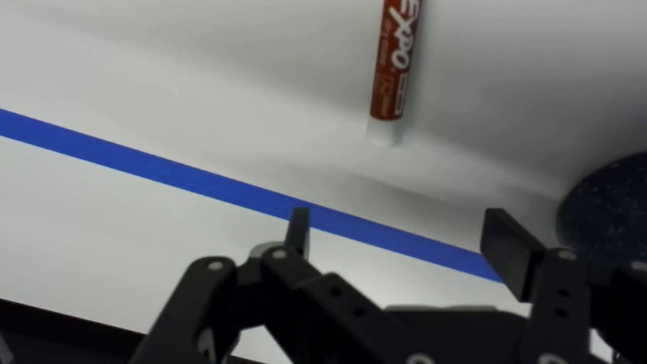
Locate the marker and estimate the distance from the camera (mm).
(395,70), 177 mm
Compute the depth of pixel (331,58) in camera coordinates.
Around 186 mm
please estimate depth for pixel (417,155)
Around 218 mm
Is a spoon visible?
No
